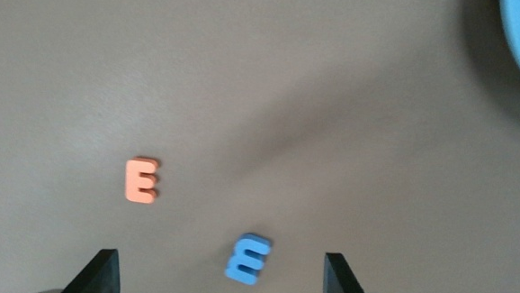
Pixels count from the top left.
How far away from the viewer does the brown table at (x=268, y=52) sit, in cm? 22.9 cm
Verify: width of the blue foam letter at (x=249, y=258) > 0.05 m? no
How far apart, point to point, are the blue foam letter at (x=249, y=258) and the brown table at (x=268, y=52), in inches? 5.8 in
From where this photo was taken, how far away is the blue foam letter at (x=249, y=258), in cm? 25.8 cm
